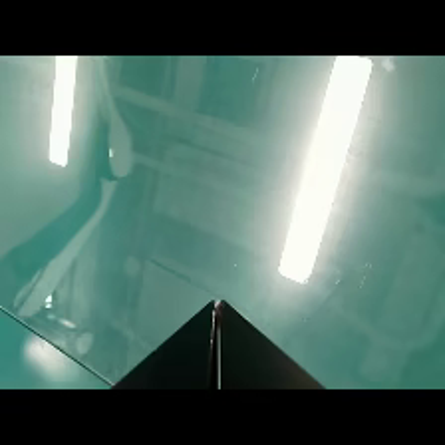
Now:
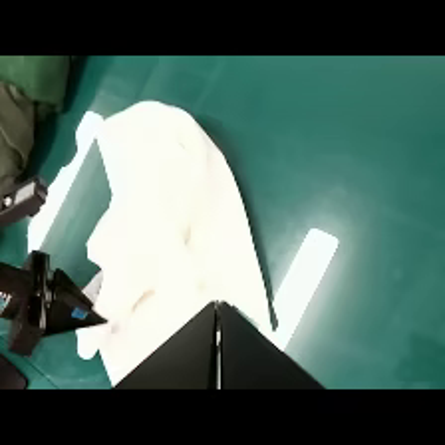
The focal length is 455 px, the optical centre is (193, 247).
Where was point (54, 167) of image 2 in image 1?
out of view
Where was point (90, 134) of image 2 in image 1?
out of view
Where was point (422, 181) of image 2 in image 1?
out of view
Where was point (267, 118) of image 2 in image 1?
out of view
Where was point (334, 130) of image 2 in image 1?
out of view
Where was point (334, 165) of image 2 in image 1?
out of view
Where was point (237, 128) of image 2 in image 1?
out of view
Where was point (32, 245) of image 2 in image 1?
out of view
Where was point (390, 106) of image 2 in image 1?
out of view
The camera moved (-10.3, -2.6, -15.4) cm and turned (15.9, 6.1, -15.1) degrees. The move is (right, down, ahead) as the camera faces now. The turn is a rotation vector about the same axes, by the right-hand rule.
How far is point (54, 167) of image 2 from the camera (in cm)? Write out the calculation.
In image 1: out of view, so can't triangulate
Depth ≈ 72.0 cm
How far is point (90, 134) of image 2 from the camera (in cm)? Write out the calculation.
In image 1: out of view, so can't triangulate
Depth ≈ 69.6 cm
